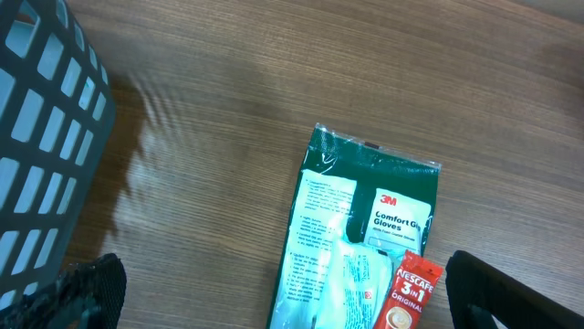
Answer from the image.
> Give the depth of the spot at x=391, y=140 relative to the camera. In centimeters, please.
31.3 centimeters.
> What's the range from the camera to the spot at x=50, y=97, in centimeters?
16.7 centimeters.
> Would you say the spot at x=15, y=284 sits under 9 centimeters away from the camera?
Nope.
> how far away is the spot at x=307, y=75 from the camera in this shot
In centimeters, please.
31.5 centimeters.
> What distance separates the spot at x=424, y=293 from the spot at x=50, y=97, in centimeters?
28.4 centimeters.
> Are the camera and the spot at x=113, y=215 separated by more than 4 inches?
Yep.
